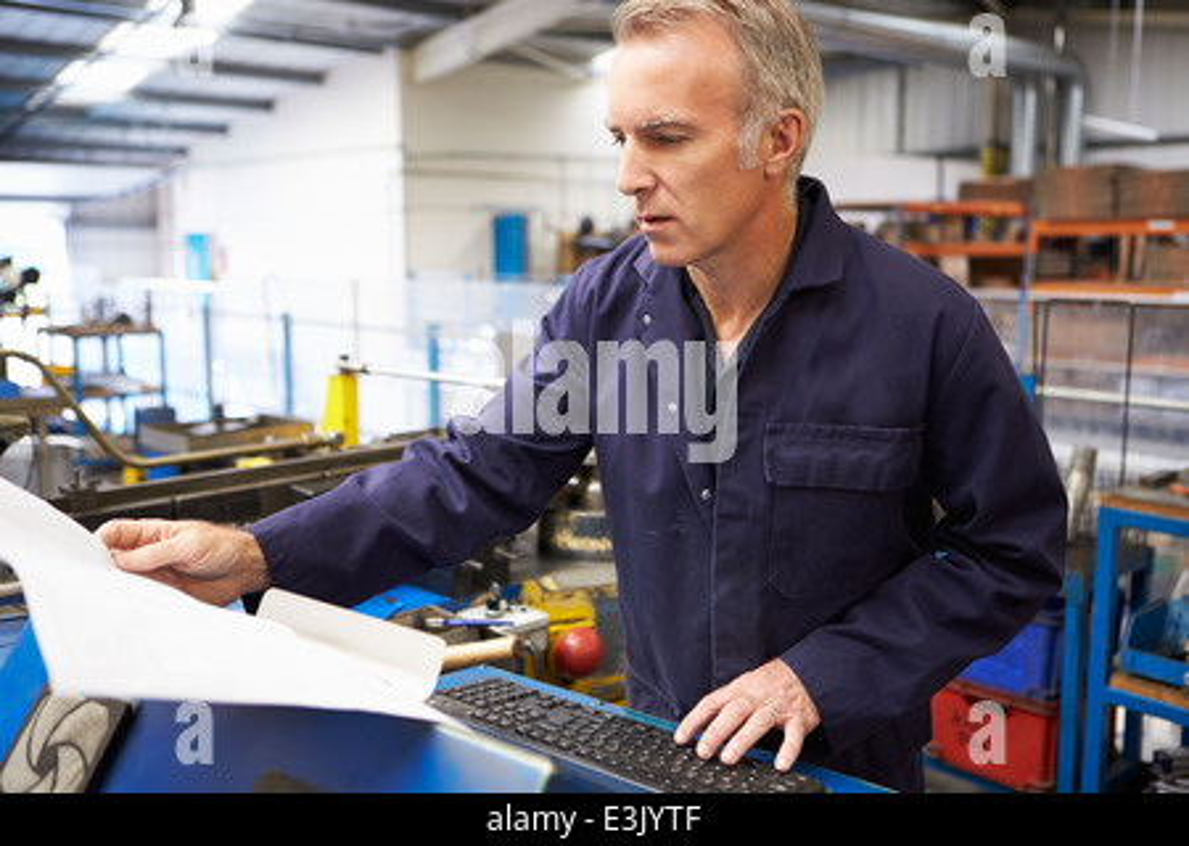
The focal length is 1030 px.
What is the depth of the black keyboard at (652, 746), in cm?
95.5
